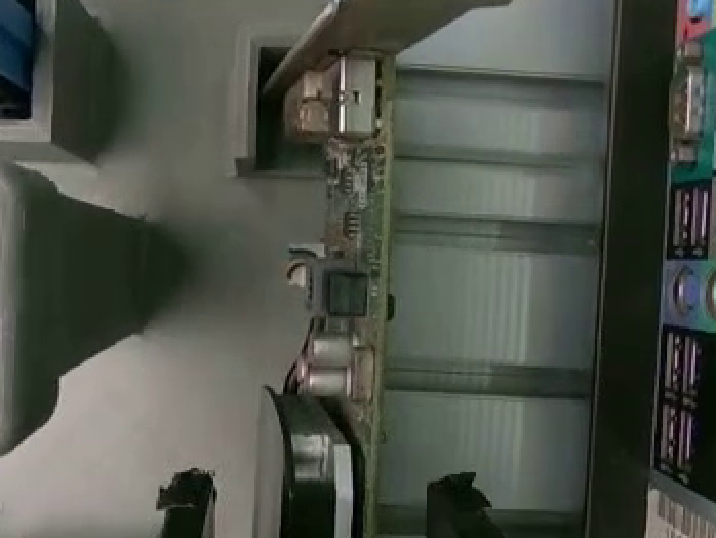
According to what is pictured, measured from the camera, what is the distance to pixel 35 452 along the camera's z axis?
21.0 centimetres

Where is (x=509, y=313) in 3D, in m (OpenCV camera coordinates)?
(0.041, 0.012, 0.229)

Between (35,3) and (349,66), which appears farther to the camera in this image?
(35,3)

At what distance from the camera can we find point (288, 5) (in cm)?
21.4

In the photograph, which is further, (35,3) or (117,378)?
(117,378)

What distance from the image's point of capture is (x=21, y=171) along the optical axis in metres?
0.076

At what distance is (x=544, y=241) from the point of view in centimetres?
22.9

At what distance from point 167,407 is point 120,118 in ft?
0.257

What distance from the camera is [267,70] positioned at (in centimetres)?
18.3

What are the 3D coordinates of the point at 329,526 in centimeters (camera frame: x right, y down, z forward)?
(-0.5, 4.4, 14.0)

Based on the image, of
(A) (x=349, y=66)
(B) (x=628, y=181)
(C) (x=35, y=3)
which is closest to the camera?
(A) (x=349, y=66)

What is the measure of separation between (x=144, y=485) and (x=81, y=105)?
102 mm

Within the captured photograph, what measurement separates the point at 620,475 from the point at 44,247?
0.570ft

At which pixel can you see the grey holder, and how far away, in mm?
[74,72], 183 mm

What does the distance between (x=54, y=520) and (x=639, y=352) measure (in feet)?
0.524

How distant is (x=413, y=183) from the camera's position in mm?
225

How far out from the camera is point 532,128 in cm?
22.8

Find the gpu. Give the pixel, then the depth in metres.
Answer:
[343,270], 0.149 metres

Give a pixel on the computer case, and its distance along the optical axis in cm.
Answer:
(649, 163), 21.0 cm

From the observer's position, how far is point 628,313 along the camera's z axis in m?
0.211
